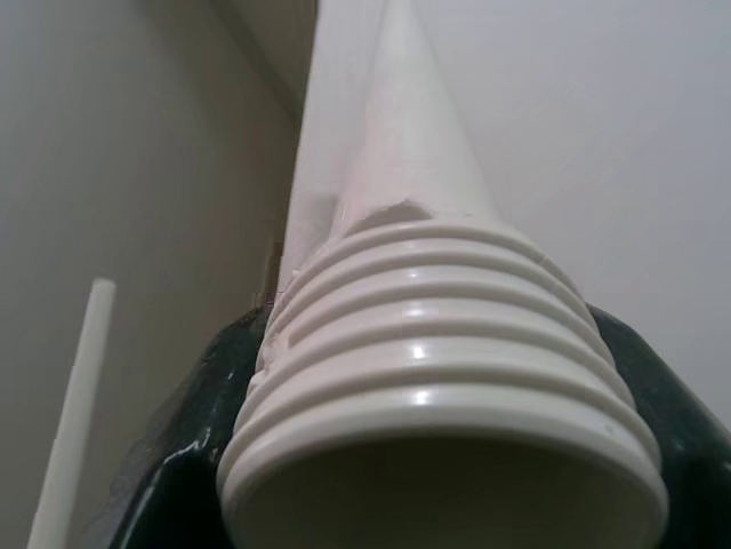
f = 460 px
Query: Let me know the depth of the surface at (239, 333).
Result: 2.8 inches
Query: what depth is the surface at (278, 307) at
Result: 2.6 inches
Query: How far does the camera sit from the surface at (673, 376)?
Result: 2.6 inches
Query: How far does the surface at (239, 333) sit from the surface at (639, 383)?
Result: 2.3 inches
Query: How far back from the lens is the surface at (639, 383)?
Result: 2.5 inches
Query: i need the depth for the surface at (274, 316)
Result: 2.6 inches
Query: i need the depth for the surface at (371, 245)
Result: 2.4 inches
